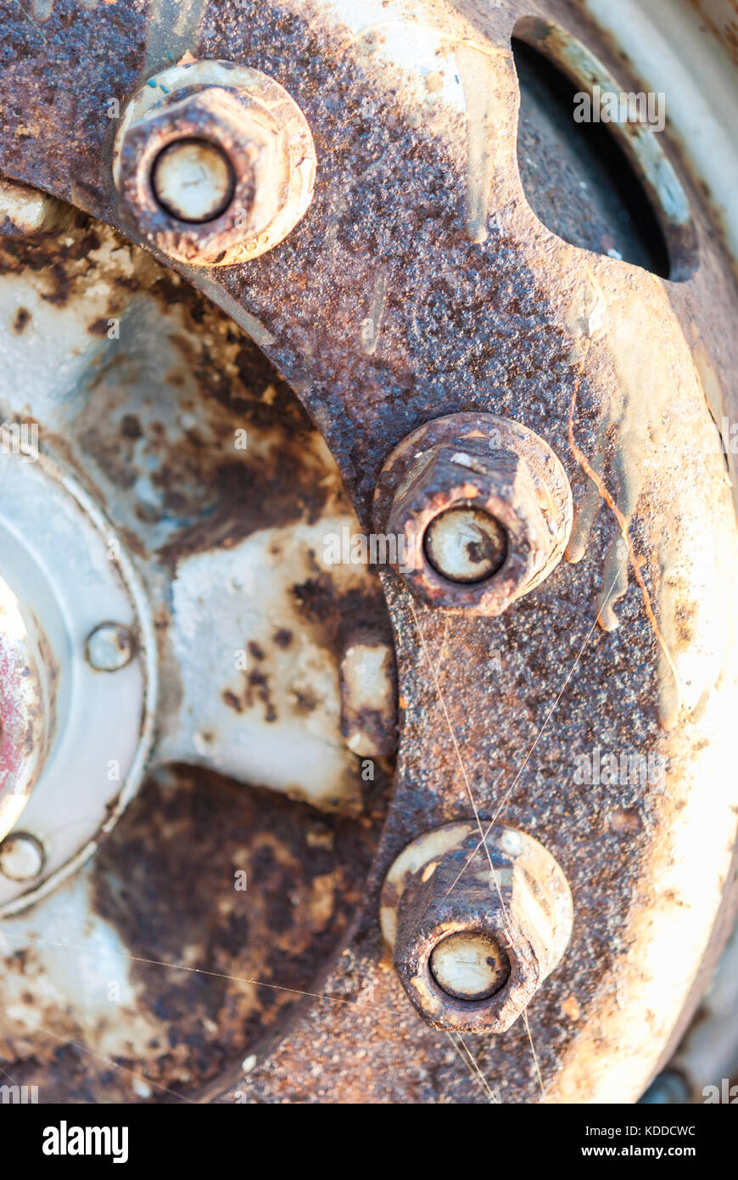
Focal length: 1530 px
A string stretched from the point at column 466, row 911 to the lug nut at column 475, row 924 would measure 3 millimeters.
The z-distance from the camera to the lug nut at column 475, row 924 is 340 millimeters.
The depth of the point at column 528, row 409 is 350 millimeters.
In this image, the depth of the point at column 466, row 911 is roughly 341 millimeters.
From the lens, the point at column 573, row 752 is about 362 millimeters away.
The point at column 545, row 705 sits 360 millimeters from the camera.
